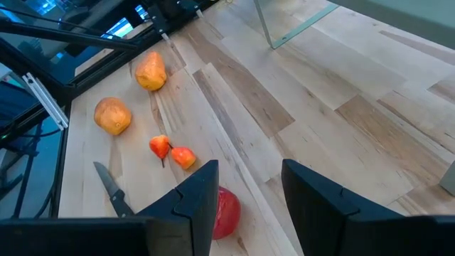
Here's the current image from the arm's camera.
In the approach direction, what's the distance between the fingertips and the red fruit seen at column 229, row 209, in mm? approx. 92 millimetres
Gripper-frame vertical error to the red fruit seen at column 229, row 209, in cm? down: 10.2 centimetres
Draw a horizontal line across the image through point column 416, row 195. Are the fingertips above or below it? above
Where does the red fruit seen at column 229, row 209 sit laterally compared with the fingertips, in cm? left: 1.3 centimetres
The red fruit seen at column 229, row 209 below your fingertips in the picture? yes
